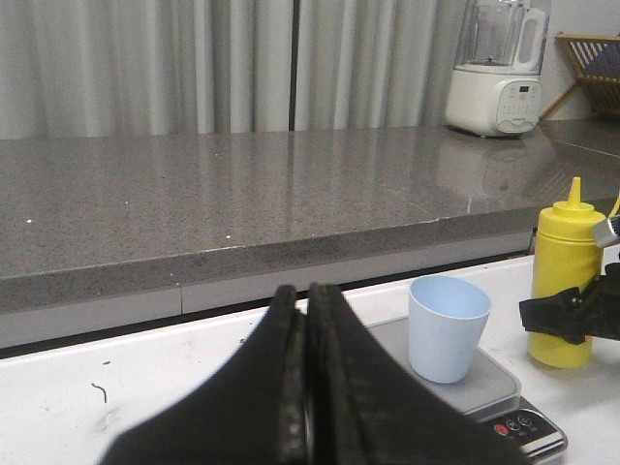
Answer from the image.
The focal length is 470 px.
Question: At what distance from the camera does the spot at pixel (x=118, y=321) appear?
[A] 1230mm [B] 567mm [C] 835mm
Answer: B

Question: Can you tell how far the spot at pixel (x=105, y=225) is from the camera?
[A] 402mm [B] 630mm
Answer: B

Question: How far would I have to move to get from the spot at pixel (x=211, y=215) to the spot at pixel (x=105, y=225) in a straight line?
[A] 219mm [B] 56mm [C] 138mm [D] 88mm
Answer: C

